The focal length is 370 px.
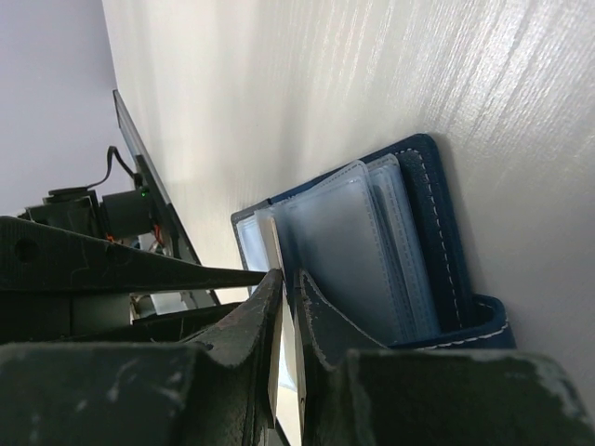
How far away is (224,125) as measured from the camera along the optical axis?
0.21 meters

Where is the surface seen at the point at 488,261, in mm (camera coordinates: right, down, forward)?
(44, 8, 84)

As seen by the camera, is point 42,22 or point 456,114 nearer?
point 456,114

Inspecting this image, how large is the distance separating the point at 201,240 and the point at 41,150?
0.54 metres

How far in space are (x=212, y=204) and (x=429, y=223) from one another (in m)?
0.21

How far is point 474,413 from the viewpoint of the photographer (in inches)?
1.20

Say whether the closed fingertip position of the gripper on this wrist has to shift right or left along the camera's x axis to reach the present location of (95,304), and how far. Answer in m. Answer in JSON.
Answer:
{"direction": "left", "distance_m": 0.073}

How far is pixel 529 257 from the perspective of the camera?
75 mm

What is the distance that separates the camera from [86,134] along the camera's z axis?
699 millimetres

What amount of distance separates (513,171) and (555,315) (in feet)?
0.10

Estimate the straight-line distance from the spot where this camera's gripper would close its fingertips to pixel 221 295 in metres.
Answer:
0.20

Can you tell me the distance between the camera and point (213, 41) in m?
0.20

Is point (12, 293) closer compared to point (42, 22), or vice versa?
point (12, 293)

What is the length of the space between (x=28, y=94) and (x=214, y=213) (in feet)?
1.82

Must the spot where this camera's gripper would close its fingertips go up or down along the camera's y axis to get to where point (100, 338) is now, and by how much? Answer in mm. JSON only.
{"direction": "down", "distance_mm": 20}

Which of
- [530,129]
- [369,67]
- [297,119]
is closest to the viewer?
[530,129]

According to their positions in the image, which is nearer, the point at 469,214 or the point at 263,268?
the point at 469,214

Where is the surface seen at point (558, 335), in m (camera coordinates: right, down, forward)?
(0.054, 0.023, 0.074)

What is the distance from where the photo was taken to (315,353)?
0.225 feet

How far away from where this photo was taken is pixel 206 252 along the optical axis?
1.092ft

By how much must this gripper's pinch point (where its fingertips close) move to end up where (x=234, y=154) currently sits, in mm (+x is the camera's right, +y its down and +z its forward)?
(-33, -62, 63)

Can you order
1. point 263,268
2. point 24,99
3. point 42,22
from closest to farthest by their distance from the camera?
point 263,268, point 42,22, point 24,99

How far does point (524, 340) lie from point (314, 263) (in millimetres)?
75

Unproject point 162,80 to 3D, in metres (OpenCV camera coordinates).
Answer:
(-0.122, -0.131, 0.325)

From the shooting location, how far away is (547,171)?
2.70 inches

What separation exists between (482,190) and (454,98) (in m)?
0.02

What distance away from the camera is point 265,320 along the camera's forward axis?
0.09m
